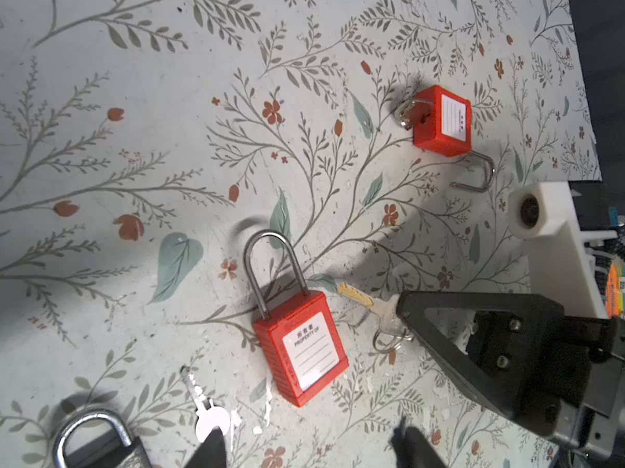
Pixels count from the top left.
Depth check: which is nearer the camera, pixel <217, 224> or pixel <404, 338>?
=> pixel <217, 224>
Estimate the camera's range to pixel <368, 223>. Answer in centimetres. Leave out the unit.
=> 23.9
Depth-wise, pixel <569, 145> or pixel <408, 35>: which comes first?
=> pixel <408, 35>
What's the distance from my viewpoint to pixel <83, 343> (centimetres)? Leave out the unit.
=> 14.4
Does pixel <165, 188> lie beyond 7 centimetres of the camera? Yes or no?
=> Yes
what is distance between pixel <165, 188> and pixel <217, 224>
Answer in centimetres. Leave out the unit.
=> 2.9
